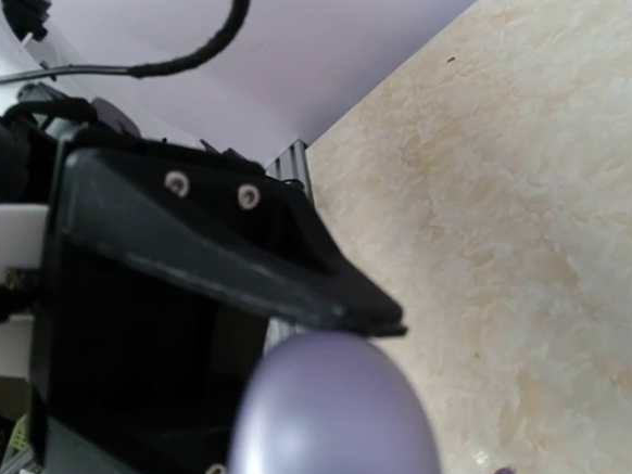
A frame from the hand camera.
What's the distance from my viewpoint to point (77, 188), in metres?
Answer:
Maybe 0.120 m.
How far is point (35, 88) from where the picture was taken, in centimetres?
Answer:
It's about 27.6 cm away.
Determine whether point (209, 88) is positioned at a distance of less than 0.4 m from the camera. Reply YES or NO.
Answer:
NO.
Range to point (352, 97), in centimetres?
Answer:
77.3 cm.
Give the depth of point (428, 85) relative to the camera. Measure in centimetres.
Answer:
61.7 cm, roughly.
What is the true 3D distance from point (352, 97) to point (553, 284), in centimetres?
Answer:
I get 50.2 cm.
